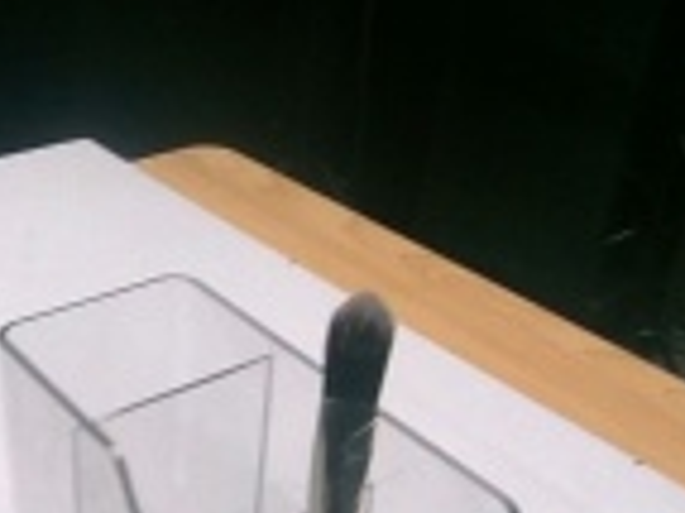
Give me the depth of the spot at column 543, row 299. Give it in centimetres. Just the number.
187.4
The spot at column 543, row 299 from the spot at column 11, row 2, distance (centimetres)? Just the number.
122.0
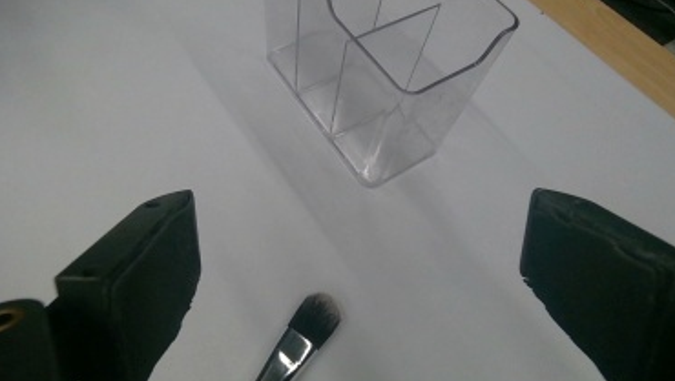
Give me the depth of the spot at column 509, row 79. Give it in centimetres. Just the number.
30.1
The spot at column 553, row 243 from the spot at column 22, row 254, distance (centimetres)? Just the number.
23.9
